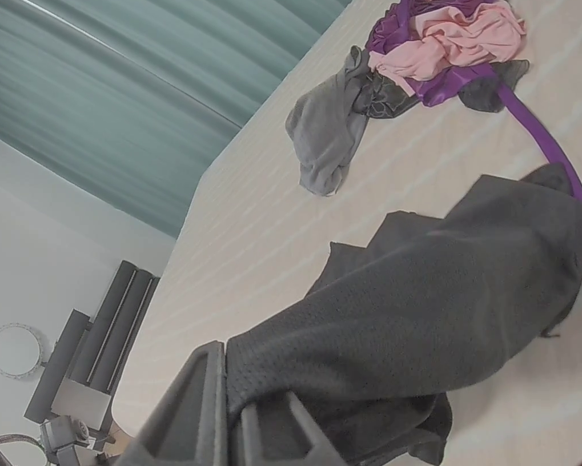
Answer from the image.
What's the range from the camera to the spot at (41, 360)? Reply in plain English.
Answer: Close to 6.4 feet.
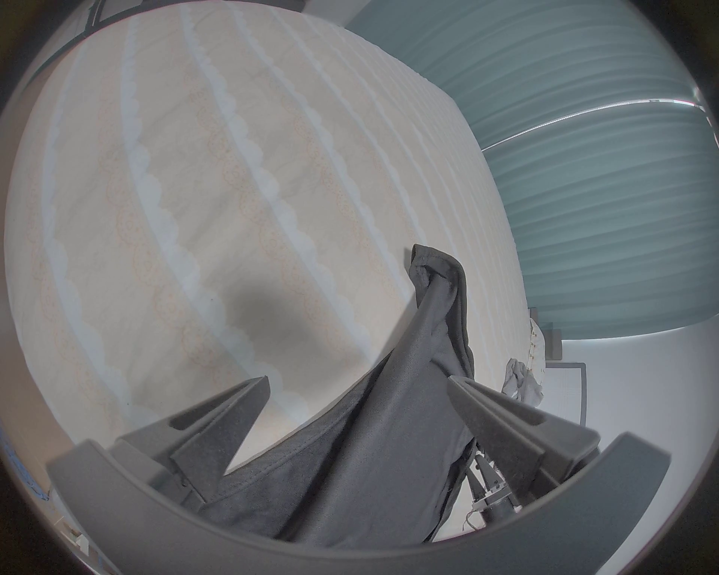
What's the range from the camera to the spot at (326, 310)? Reply in plain English.
Answer: Close to 0.5 feet.
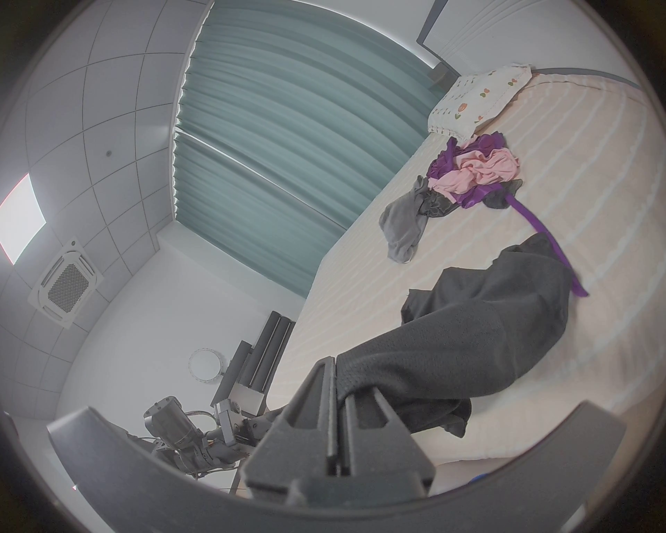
What's the range from the camera to the spot at (206, 126)? Reply in plain English.
Answer: Close to 4.6 feet.
